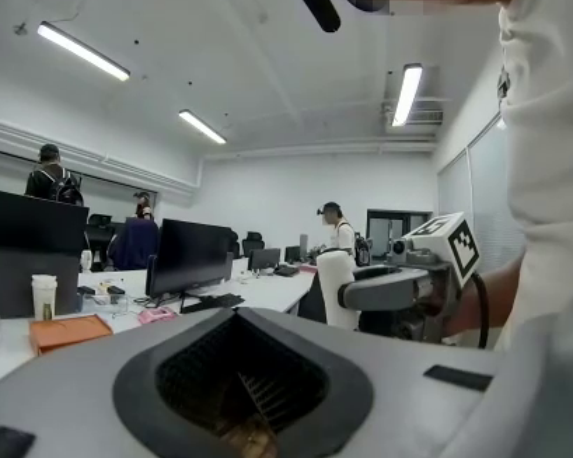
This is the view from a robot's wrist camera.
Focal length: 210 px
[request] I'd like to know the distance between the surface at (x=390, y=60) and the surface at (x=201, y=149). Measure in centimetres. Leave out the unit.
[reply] 453.2
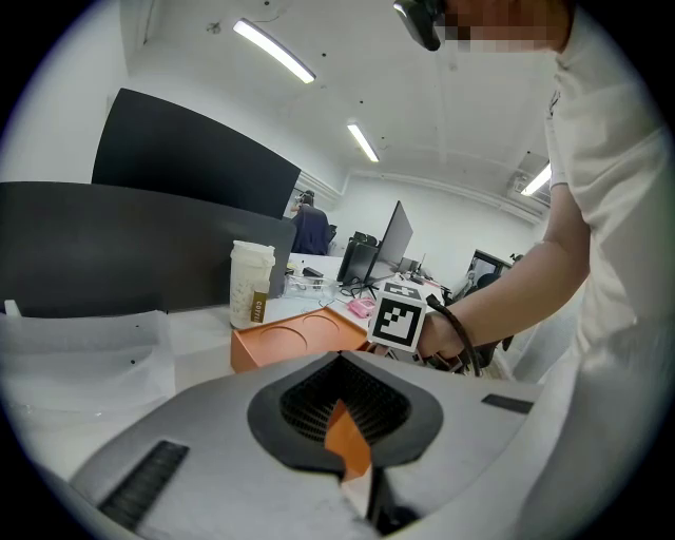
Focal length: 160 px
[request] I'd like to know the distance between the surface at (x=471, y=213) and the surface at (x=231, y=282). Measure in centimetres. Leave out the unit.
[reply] 440.6
